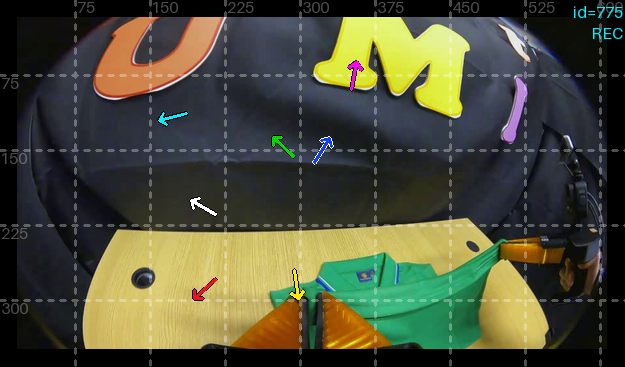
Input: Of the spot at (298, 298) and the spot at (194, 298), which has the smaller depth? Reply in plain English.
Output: Of the spot at (298, 298) and the spot at (194, 298), the lower depth value goes to the spot at (298, 298).
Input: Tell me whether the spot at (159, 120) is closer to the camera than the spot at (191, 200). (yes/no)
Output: Yes.
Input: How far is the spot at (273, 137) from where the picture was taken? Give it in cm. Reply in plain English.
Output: The spot at (273, 137) is at a depth of 33.3 centimeters.
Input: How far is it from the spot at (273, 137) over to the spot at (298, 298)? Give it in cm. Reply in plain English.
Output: Between the spot at (273, 137) and the spot at (298, 298), the distance is 28.1 centimeters.
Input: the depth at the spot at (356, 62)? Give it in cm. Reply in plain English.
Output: The depth of the spot at (356, 62) is 29.1 centimeters.
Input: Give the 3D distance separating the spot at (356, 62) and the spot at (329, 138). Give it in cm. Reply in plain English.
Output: Going straight from the spot at (356, 62) to the spot at (329, 138) covers 16.7 centimeters.
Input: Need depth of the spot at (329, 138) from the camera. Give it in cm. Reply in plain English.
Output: Measured from the camera, the spot at (329, 138) is 35.1 centimeters away.
